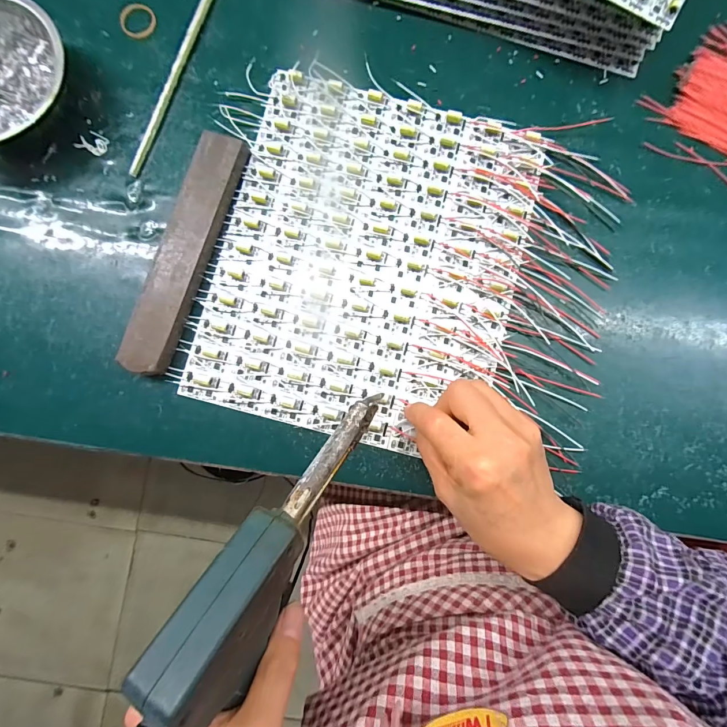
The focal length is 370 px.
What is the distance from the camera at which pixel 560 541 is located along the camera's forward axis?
218 mm

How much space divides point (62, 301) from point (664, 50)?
0.57 meters

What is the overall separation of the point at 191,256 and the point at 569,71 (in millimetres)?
365

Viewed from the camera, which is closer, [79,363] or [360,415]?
[360,415]

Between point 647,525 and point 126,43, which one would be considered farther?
point 126,43

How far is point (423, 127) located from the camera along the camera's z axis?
31.6 centimetres

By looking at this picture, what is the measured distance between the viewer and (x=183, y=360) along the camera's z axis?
0.30 metres

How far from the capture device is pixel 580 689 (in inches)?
7.01

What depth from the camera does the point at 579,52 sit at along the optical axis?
0.32 m

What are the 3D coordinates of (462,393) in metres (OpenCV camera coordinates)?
(0.063, 0.020, 0.232)

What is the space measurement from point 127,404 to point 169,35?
322 millimetres

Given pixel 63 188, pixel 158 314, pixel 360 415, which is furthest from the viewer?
pixel 63 188

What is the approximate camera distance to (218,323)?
303 millimetres

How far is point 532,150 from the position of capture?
0.31 meters

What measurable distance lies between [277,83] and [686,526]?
1.625ft

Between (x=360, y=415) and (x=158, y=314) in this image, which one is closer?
(x=360, y=415)

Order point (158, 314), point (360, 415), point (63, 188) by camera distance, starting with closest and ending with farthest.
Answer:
point (360, 415)
point (158, 314)
point (63, 188)

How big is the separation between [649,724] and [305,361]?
275mm

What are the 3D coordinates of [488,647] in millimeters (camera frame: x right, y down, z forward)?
(80, 181, 231)

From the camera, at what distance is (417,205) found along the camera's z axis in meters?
0.31

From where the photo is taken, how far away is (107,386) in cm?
30.3

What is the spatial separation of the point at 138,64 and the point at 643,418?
0.52 m

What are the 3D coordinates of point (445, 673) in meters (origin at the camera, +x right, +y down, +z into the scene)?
(0.049, 0.186, 0.218)
